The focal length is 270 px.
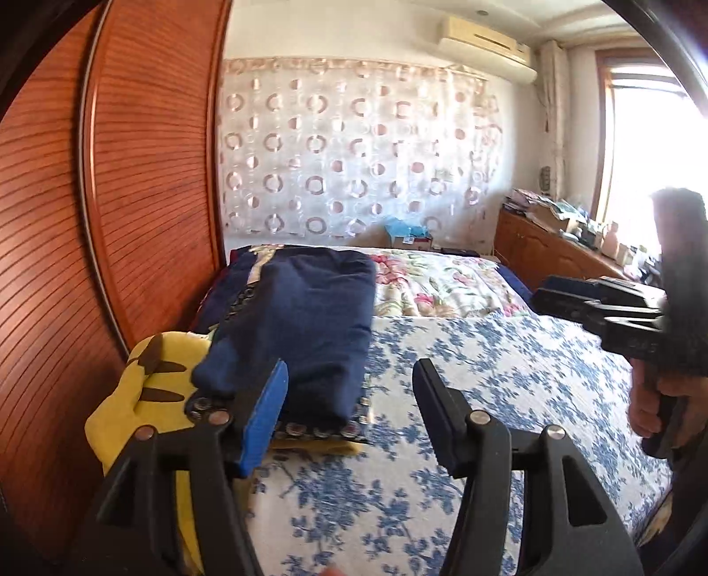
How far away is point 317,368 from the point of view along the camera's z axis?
217mm

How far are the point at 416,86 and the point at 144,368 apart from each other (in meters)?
2.228

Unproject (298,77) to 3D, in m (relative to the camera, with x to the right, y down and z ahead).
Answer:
(-0.385, -1.570, 1.490)

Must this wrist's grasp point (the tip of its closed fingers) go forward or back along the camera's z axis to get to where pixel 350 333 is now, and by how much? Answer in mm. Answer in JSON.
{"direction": "forward", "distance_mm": 133}

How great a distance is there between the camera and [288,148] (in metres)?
1.756

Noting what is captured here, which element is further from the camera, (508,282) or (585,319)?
(508,282)

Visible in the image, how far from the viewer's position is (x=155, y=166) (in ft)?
1.940

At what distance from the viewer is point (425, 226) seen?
209.9 centimetres

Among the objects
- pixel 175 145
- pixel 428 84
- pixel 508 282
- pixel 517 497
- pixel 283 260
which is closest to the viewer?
pixel 517 497

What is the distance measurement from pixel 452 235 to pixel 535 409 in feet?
6.731

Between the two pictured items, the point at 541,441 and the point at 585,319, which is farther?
the point at 585,319

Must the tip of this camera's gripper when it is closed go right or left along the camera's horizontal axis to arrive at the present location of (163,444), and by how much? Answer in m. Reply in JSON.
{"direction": "left", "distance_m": 0.059}

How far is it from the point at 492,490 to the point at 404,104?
2.182m

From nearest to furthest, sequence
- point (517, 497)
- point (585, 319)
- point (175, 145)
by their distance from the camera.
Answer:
1. point (585, 319)
2. point (517, 497)
3. point (175, 145)

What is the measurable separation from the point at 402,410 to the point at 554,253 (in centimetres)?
178.7

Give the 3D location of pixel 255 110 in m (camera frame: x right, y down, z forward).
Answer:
(-0.706, -1.354, 1.581)

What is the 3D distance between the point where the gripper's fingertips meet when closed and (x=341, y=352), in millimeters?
109

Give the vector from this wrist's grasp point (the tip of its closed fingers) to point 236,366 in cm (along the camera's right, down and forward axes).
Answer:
(-10.0, 2.8, 8.6)

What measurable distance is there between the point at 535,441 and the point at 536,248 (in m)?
2.066

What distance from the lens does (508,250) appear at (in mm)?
1998

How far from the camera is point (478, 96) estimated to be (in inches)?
61.77

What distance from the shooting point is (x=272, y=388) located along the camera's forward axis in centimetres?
9.7

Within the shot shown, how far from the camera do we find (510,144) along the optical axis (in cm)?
177.5

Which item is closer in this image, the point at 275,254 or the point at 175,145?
the point at 275,254

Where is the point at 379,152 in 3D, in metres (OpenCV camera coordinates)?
(0.203, -1.049, 1.823)

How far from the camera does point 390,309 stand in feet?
3.119

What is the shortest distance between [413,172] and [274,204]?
3.603 feet
